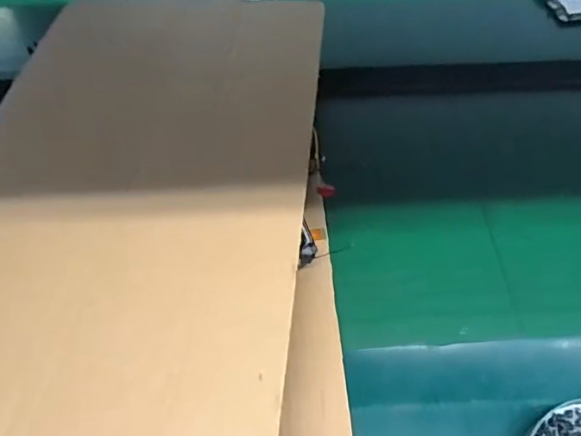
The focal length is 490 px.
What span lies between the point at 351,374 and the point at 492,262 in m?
0.160

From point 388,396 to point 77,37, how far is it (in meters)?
0.442

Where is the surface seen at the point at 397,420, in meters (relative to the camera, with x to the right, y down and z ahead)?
(0.072, 0.135, 0.330)

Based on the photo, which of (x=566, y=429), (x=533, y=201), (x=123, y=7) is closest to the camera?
(x=566, y=429)

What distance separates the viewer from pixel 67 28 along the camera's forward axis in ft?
1.636

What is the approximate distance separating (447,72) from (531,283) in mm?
288

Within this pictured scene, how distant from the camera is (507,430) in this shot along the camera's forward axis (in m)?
0.325

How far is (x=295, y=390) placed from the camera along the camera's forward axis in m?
0.336

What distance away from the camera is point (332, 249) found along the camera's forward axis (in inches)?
16.52

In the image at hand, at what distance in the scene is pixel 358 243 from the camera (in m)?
0.423

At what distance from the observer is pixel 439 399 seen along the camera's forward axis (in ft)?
1.100

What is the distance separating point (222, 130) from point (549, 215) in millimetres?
353

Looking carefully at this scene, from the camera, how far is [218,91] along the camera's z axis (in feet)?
1.857

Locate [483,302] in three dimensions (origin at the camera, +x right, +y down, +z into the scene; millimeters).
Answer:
(154, 67, 387)

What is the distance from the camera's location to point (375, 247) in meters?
0.420

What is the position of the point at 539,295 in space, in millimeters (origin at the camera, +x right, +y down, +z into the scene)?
(200, 62, 387)

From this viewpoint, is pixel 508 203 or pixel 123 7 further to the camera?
pixel 123 7

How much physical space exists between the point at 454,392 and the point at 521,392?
48 millimetres

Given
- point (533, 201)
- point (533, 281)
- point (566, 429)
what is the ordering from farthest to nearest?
point (533, 201) > point (533, 281) > point (566, 429)

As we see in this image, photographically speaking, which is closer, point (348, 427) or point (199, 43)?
point (348, 427)

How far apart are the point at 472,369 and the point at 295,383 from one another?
0.413 feet

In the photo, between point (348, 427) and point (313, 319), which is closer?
point (348, 427)

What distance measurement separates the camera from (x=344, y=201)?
45.3 cm
